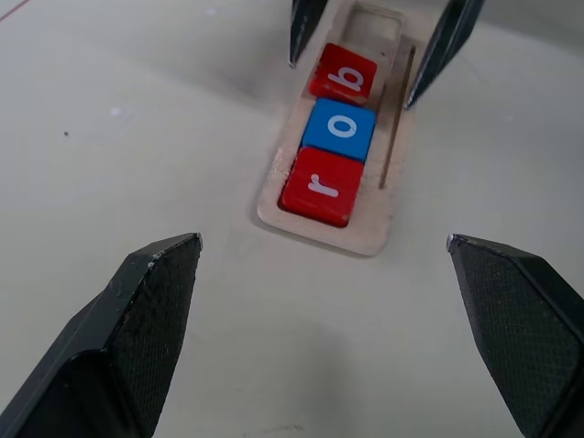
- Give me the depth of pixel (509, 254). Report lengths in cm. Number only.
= 7.6
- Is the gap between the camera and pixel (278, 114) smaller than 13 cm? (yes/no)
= No
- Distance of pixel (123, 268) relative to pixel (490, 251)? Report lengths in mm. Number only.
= 79
